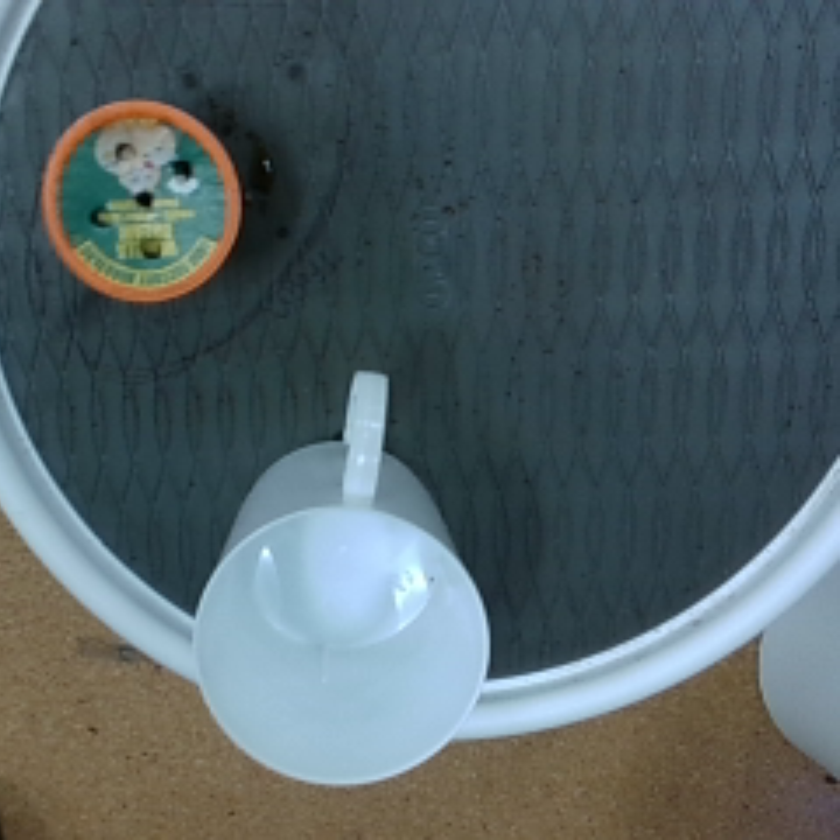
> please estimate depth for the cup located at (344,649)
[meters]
roughly 0.331 meters
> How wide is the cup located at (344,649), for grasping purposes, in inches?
roughly 2.7 inches
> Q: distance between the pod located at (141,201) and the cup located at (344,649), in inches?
roughly 5.9 inches
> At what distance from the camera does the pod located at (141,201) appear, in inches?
roughly 11.0 inches
